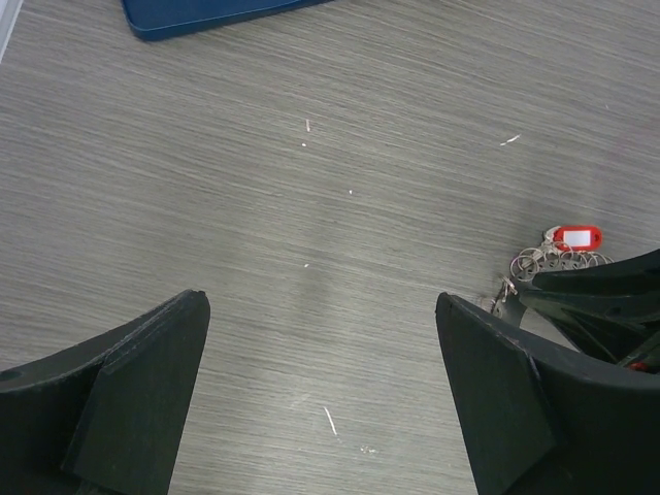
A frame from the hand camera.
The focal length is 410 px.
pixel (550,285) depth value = 320 millimeters.
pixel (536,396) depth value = 79 millimeters.
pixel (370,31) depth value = 362 millimeters.
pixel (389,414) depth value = 328 millimeters.
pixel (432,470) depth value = 328 millimeters.
